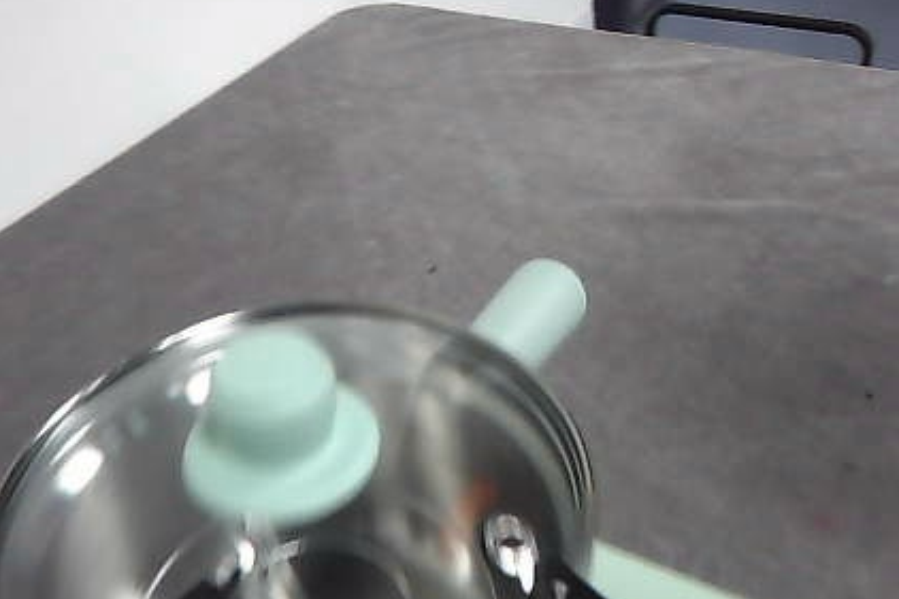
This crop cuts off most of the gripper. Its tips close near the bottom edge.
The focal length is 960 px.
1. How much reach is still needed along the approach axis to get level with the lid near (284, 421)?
The approach depth from the fingertips to the lid near (284, 421) is about 10.1 cm.
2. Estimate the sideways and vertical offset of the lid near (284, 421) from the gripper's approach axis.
The alignment correction needed for the lid near (284, 421) in the gripper frame is 2.5 cm left and 2.1 cm down.
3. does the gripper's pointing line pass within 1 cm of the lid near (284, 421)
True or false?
false
